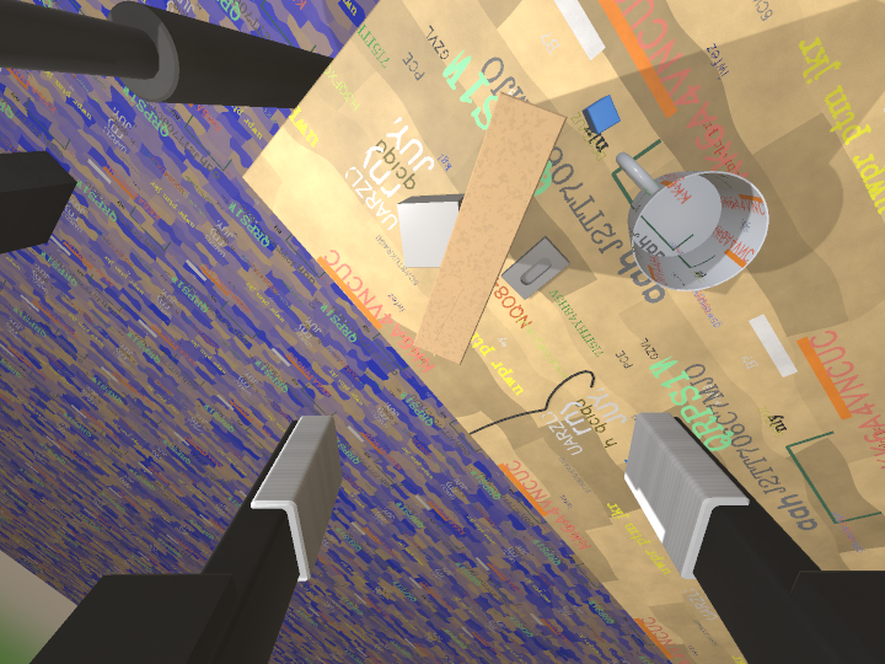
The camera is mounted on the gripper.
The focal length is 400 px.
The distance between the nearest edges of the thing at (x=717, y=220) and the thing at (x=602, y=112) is 24 mm.
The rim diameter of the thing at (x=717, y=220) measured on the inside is 95 mm.
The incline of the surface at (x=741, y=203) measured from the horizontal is 84 degrees.
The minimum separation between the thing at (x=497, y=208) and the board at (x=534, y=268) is 15 mm.
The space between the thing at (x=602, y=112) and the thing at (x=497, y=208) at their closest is 20 mm.
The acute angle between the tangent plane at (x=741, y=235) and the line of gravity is 6 degrees.
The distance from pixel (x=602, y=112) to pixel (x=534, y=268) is 171 mm.
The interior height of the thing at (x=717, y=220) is 73 mm.
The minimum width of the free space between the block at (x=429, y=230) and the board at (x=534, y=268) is 44 mm.
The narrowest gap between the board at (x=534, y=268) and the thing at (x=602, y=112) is 104 mm.
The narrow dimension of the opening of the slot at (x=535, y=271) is 15 mm.
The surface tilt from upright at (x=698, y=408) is 90 degrees.
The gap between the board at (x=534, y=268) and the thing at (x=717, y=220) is 63 mm.
